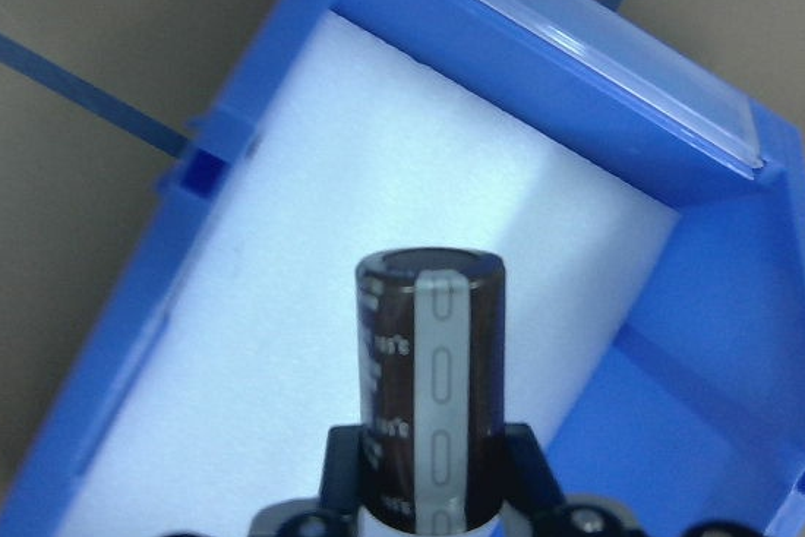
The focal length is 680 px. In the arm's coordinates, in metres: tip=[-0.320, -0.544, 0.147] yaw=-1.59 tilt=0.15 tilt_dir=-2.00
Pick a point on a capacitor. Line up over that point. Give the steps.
Capacitor: pixel (431, 302)
Where the gripper would land: (429, 464)
Offset right in the image ≈ -0.005 m
Offset up in the image ≈ 0.048 m
Image right, in the arm's axes = (cos(yaw), sin(yaw)) = (cos(-1.59), sin(-1.59)) = (-0.019, -1.000)
Image up, in the arm's axes = (-sin(yaw), cos(yaw)) = (1.000, -0.019)
Move = offset right × image right + offset up × image up = -0.005 × (-0.019, -1.000) + 0.048 × (1.000, -0.019) = (0.048, 0.004) m
Target = tip + move = (-0.320, -0.544) + (0.048, 0.004) = (-0.272, -0.540) m
Length of the move = √(0.048² + 0.004²) = 0.048 m
Lined up to begin with (within 0.02 m)? 0.048 ≥ 0.02, so no
